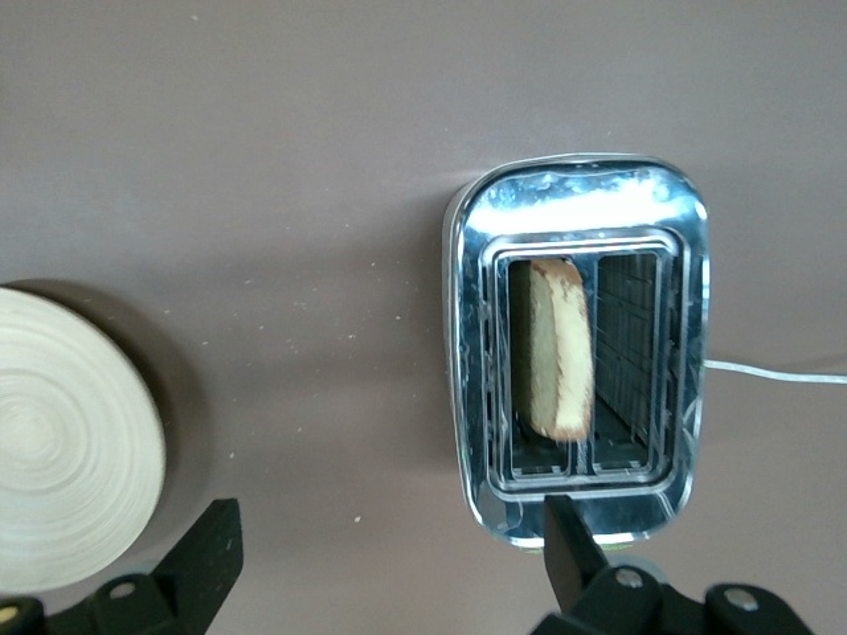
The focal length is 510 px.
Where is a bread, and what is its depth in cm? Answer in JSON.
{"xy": [548, 307], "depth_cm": 28.2}
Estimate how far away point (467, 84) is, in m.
0.441
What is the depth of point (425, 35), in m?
0.433
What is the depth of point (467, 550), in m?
0.537
